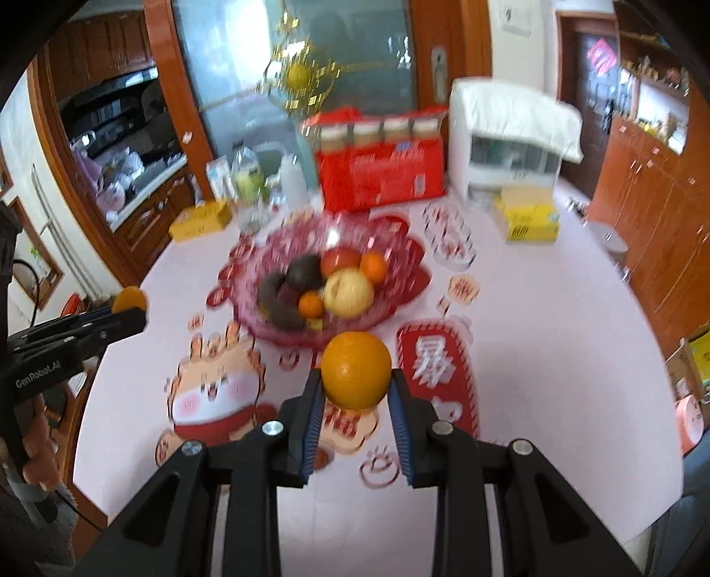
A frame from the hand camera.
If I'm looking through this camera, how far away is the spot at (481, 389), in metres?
The spot at (481, 389) sits about 0.306 m away.
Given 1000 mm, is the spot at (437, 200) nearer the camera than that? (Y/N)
Y
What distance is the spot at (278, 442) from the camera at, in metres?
0.070 m from the camera.
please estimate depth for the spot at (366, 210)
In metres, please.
Roughly 0.588 m from the viewpoint.
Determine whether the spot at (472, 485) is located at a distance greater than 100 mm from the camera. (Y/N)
N
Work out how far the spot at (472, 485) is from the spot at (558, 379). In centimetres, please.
Looks like 35.4 cm.
